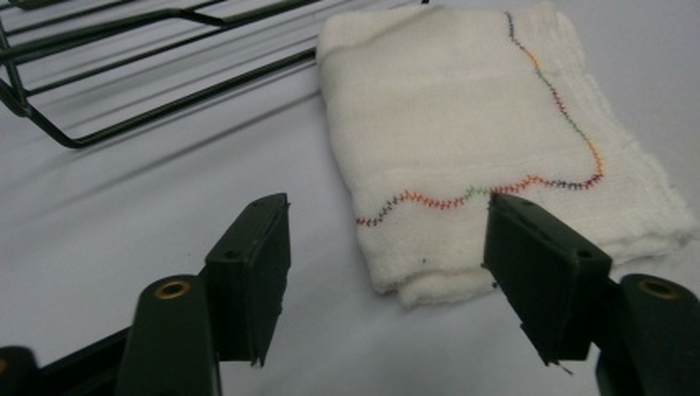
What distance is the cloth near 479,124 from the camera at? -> 156 mm
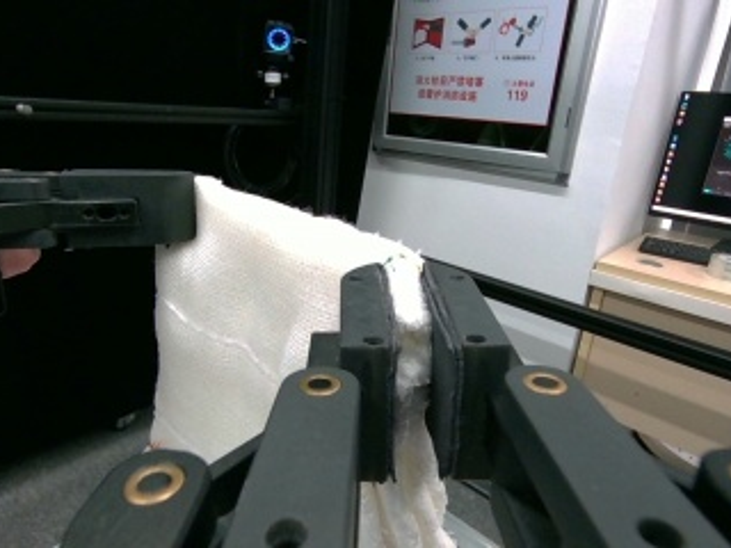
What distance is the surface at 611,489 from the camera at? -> 52 mm
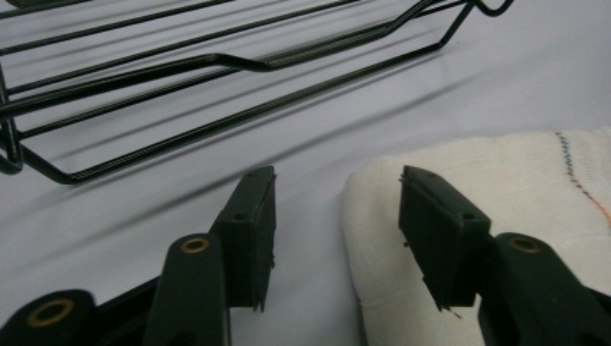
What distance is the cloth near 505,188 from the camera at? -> 124 mm
